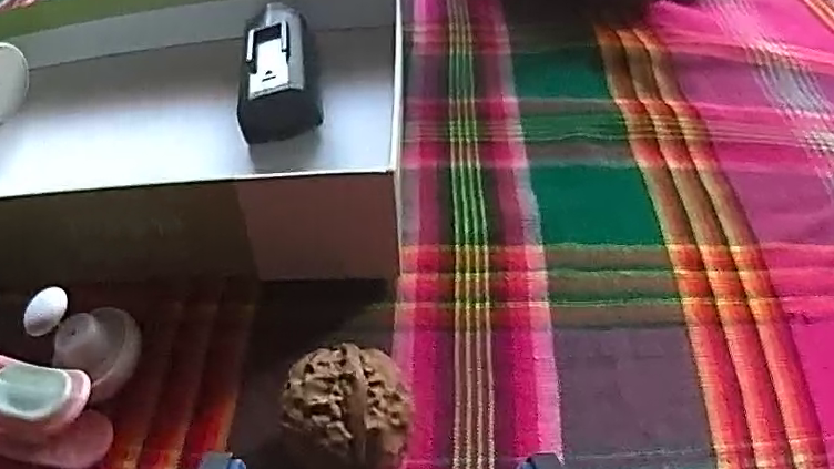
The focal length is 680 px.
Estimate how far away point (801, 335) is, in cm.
15.7
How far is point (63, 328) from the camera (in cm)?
15.3
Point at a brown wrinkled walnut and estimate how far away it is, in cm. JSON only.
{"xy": [345, 404], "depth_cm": 13.2}
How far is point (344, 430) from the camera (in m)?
0.13
